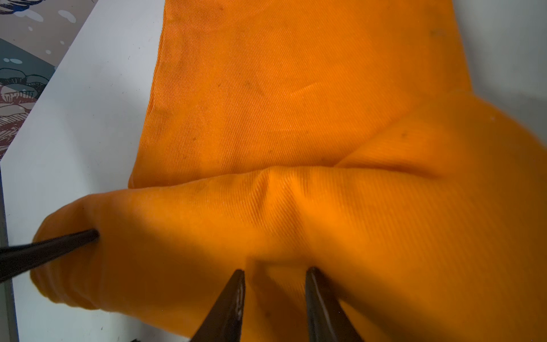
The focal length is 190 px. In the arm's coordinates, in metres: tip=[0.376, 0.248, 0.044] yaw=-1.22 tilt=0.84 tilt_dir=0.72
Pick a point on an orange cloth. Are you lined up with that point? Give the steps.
Orange cloth: pixel (207, 225)
Going straight down, the gripper lands at: (277, 277)
Error right in the image ≈ -0.037 m
Error up in the image ≈ 0.023 m
Image right, in the arm's axes = (cos(yaw), sin(yaw)) = (cos(-1.22), sin(-1.22)) = (0.344, -0.939)
Image up, in the arm's axes = (-sin(yaw), cos(yaw)) = (0.939, 0.344)
Move = error right × image right + error up × image up = -0.037 × (0.344, -0.939) + 0.023 × (0.939, 0.344) = (0.009, 0.043) m
Target = tip + move = (0.376, 0.248) + (0.009, 0.043) = (0.385, 0.291) m
Distance to move = √(0.009² + 0.043²) = 0.044 m
Lined up (within 0.02 m)? 0.044 ≥ 0.02, so no
